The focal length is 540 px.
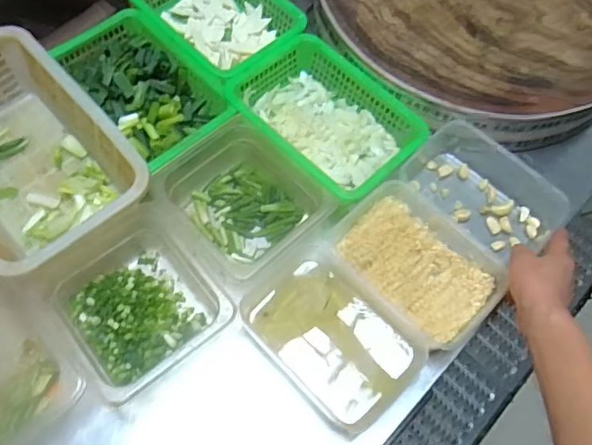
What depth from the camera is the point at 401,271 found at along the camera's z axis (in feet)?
2.041

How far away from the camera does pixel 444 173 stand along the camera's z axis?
0.689 meters

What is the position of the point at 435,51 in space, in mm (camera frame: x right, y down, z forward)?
(173, -211, 672)

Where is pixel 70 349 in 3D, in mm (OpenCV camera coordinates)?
(-228, 128, 550)

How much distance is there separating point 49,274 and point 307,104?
14.67 inches

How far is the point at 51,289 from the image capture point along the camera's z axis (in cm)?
55.1

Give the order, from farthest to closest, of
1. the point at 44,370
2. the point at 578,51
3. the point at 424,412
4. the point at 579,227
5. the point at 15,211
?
the point at 579,227 → the point at 424,412 → the point at 578,51 → the point at 15,211 → the point at 44,370

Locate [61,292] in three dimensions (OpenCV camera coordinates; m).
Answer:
(-0.244, 0.073, 0.564)

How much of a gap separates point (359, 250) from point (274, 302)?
11.7 centimetres

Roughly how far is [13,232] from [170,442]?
0.290 meters

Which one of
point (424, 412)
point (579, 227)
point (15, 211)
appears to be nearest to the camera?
point (15, 211)

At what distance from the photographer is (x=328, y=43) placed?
0.696 metres

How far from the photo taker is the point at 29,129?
66.3 centimetres

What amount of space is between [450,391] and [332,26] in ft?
3.132

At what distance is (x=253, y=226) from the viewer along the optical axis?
2.094ft

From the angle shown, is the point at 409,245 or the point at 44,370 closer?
the point at 44,370

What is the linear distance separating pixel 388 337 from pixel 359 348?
0.034m

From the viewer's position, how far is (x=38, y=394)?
54.1cm

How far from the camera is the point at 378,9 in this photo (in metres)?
0.701

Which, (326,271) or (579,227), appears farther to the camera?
(579,227)

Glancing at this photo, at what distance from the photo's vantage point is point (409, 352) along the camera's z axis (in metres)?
0.554

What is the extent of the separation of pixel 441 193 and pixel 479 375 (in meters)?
0.833
